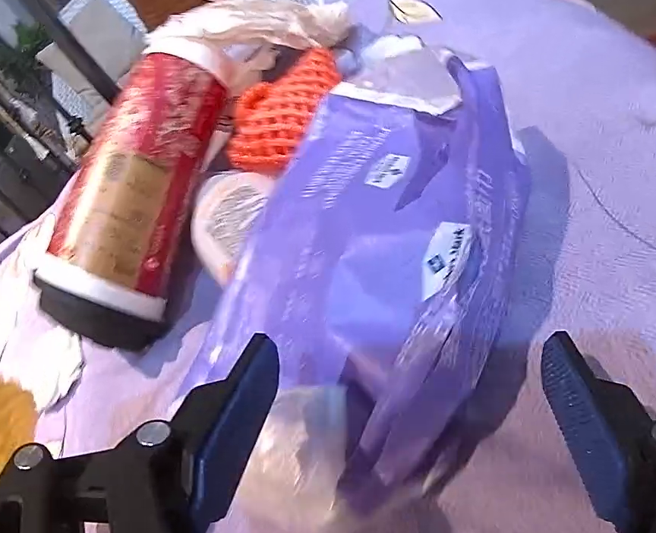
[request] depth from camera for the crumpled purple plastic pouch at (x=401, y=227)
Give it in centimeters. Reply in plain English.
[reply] I'd estimate 14.4 cm.
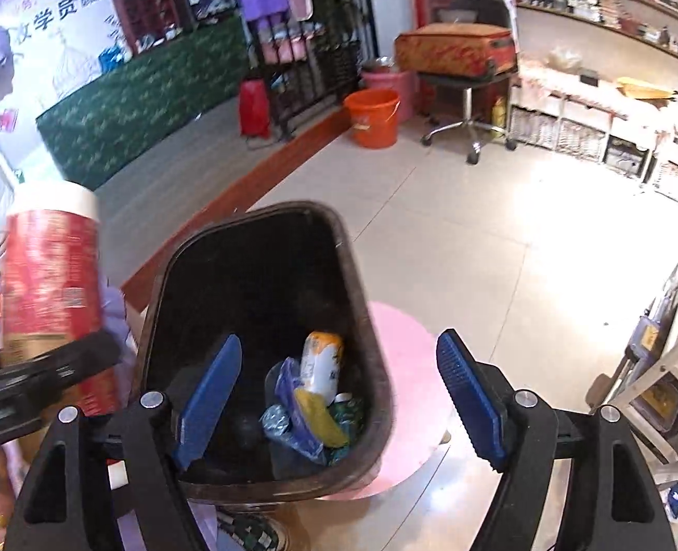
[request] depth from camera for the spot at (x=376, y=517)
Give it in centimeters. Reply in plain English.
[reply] I'd estimate 56.1 cm.
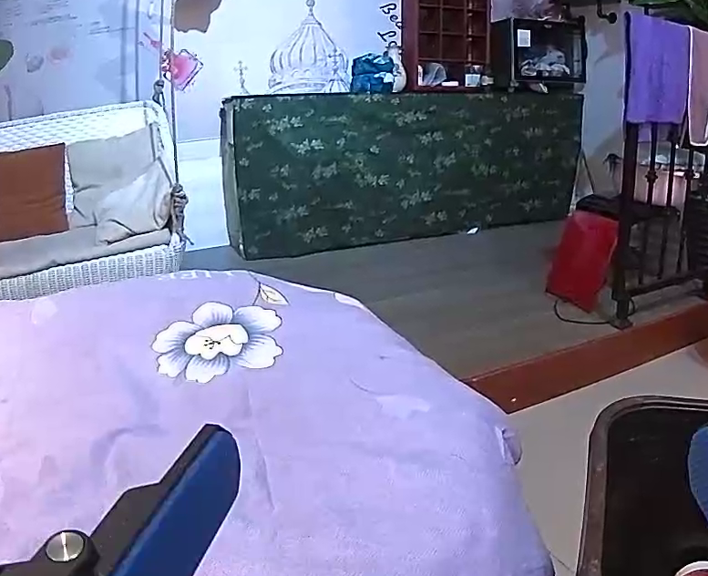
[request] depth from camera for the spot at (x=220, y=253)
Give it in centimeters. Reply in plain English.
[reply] I'd estimate 271.7 cm.
